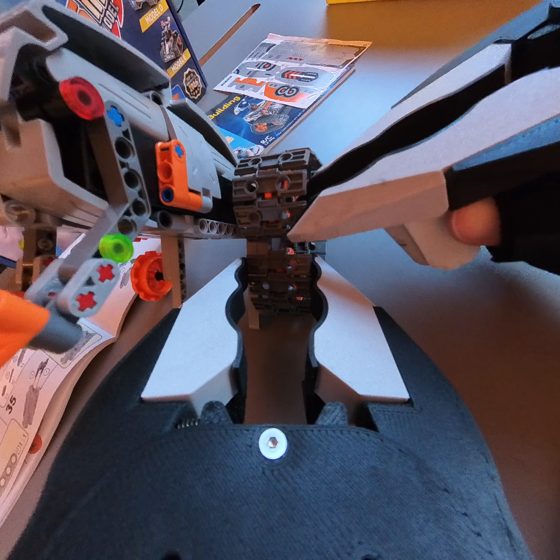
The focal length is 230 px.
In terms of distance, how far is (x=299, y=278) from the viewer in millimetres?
128

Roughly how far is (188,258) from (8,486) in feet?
0.665

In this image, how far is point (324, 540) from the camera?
38 millimetres

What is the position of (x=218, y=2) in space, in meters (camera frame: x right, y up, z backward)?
(-0.124, 0.556, -0.471)

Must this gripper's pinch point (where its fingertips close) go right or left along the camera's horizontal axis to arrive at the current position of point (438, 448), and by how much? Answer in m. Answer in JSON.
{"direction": "right", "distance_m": 0.036}

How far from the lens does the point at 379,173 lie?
0.277 ft

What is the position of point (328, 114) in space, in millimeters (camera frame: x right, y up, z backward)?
(51, 175, -249)

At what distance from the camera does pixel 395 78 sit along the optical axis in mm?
247

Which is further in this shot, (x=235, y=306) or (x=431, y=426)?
(x=235, y=306)

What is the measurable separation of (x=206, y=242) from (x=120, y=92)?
0.148 meters

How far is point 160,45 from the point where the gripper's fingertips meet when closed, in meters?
0.306

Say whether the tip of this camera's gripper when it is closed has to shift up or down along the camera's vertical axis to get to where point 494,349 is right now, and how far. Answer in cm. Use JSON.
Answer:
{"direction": "down", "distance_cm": 5.4}

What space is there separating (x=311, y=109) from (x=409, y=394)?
29.3 cm

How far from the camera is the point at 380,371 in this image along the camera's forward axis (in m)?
0.069

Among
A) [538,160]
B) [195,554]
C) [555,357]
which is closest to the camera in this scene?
[195,554]

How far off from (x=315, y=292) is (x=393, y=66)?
0.302m

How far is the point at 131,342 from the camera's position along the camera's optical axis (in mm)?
193

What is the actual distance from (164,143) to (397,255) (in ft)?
0.506

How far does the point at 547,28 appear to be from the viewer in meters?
0.080

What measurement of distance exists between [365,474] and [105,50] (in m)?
0.128

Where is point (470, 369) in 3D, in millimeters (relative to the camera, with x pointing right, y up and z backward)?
(106, -50, -131)

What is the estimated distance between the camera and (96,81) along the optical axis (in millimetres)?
65

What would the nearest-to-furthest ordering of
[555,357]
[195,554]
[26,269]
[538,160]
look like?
[195,554], [538,160], [26,269], [555,357]

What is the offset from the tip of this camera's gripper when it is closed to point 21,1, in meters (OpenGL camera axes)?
(-0.187, 0.187, -0.017)

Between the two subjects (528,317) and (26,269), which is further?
(528,317)

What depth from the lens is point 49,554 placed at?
0.123 feet

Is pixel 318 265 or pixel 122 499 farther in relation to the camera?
pixel 318 265
